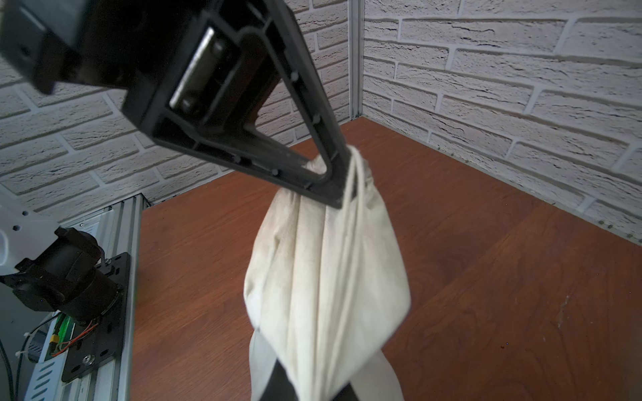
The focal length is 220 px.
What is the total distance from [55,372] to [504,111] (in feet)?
2.795

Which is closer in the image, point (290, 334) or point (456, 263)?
point (290, 334)

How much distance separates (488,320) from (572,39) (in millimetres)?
408

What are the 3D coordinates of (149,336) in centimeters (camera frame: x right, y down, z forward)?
(-23.9, 19.4, 33.7)

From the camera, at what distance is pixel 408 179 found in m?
0.508

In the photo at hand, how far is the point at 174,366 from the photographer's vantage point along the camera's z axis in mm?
303

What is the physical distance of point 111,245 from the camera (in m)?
0.483

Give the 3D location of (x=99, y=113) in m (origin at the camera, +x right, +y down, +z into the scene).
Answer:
(-0.458, -0.170, 0.489)

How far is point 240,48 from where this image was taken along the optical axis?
7.4cm

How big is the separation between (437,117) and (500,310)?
437mm

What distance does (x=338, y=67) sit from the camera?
0.721 m

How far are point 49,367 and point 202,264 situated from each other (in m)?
0.228

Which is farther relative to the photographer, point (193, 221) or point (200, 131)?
point (193, 221)

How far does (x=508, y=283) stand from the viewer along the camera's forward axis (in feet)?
1.056

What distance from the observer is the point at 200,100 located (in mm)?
79

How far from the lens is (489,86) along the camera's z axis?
453mm

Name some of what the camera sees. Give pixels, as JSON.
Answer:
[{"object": "cord", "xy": [359, 201]}]

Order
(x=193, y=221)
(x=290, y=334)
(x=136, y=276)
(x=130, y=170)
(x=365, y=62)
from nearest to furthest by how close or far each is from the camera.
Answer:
(x=290, y=334), (x=136, y=276), (x=193, y=221), (x=130, y=170), (x=365, y=62)
